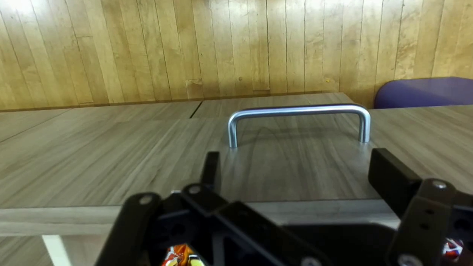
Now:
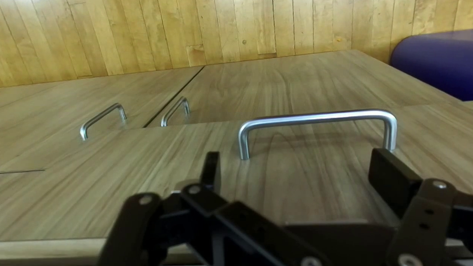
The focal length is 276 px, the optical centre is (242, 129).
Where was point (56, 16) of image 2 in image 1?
[63, 47]
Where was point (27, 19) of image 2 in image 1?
[35, 48]
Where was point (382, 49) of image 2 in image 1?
[367, 91]
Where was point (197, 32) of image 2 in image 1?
[196, 67]
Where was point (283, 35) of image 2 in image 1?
[277, 74]
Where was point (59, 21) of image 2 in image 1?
[66, 51]
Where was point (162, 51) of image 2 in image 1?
[163, 83]
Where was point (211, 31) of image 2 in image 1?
[210, 68]
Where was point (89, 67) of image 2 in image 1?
[91, 95]
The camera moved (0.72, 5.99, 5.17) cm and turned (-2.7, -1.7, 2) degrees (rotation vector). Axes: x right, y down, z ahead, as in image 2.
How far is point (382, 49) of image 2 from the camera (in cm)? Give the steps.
Match in image 1: (367, 91)
Lens distortion: small
Without the rotation = (367, 91) rotated by (2.7, 1.7, -2) degrees = (376, 72)
Shift in y = 72 - 49 = 23 px
Pixels from centre = 72 - 129 = -57 px
Depth = (focal length * move down - pixels from centre * move ahead) / shift = (276 * 5.99 - (-57) * 5.17) / 23 = (1653.24 - (-294.69)) / 23 = 1947.93 / 23 = 84.7 cm
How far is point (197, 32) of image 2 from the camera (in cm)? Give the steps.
Match in image 1: (196, 67)
Lens distortion: small
Without the rotation = (196, 67) rotated by (2.7, 1.7, -2) degrees = (202, 55)
Shift in y = 55 - 32 = 23 px
Pixels from centre = 55 - 129 = -74 px
Depth = (focal length * move down - pixels from centre * move ahead) / shift = (276 * 5.99 - (-74) * 5.17) / 23 = (1653.24 - (-382.58)) / 23 = 2035.82 / 23 = 88.5 cm
